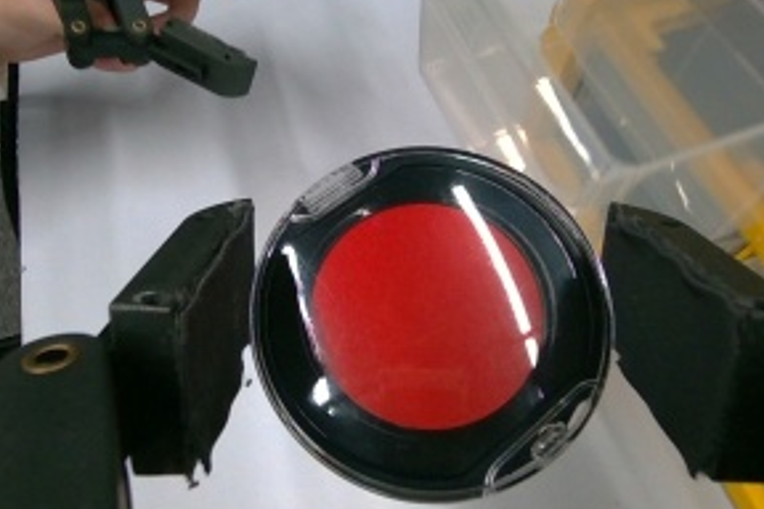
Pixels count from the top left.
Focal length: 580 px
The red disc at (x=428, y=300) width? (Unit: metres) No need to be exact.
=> My estimate is 0.03 metres.
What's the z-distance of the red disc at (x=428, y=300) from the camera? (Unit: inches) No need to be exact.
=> It's roughly 3 inches from the lens.
